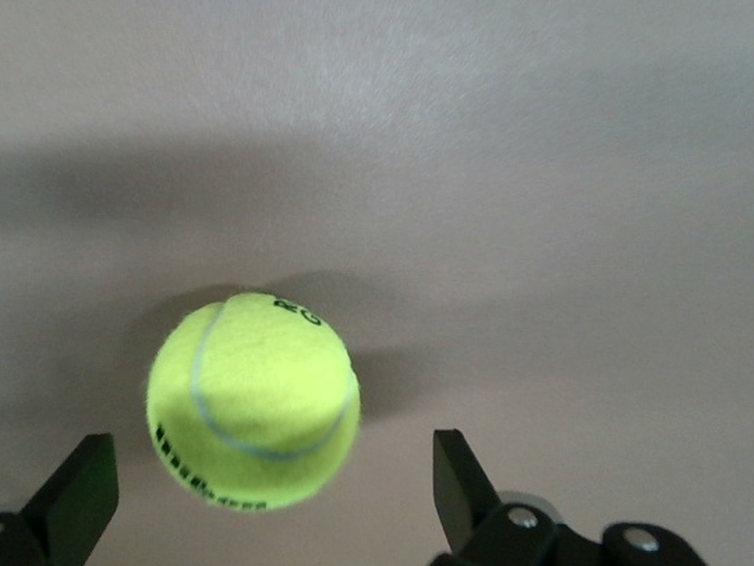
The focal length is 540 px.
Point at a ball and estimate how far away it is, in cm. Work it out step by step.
Location: (255, 402)
Endpoints: (217, 302), (288, 505)
Size in the image = √((288 − 217)² + (505 − 302)²) = 215 px
Physical size ≈ 6.2 cm
Depth = focal length × physical size ÷ size in the image = 540 × 6.2 ÷ 215 = 15.6 cm
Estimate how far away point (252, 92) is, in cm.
18.5
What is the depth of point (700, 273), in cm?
21.4
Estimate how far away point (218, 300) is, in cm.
19.9
